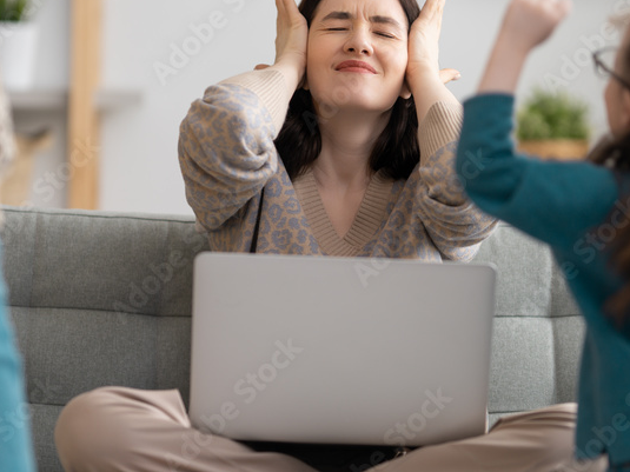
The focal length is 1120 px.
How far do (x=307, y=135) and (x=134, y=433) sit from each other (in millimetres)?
581

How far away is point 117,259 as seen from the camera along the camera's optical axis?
1.72m

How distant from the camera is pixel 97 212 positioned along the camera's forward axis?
1.78 meters

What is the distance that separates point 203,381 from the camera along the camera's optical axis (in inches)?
54.1

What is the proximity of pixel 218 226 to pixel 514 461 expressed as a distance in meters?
0.55

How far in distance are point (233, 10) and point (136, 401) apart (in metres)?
1.85

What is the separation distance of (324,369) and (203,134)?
0.37 metres

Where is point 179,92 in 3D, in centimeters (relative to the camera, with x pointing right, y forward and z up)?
(-38, 311, 40)

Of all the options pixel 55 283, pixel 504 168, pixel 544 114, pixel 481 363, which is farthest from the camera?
pixel 544 114

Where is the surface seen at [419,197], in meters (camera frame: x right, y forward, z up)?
(0.15, 1.57, 0.05)

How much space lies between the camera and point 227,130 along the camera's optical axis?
4.91ft

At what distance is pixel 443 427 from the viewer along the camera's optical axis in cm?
141

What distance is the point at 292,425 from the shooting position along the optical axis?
139cm

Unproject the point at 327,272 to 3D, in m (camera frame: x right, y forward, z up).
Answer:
(0.02, 1.34, -0.04)

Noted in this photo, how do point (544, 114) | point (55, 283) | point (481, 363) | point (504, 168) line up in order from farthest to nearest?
point (544, 114), point (55, 283), point (481, 363), point (504, 168)

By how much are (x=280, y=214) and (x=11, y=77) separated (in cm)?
156

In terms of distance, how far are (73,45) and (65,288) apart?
4.61 ft

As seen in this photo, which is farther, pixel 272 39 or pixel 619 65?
pixel 272 39

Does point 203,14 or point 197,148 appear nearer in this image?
point 197,148

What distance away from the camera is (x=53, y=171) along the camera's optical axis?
10.1 feet

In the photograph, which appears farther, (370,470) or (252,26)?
(252,26)

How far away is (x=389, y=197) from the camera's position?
170 cm

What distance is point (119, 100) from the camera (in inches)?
119
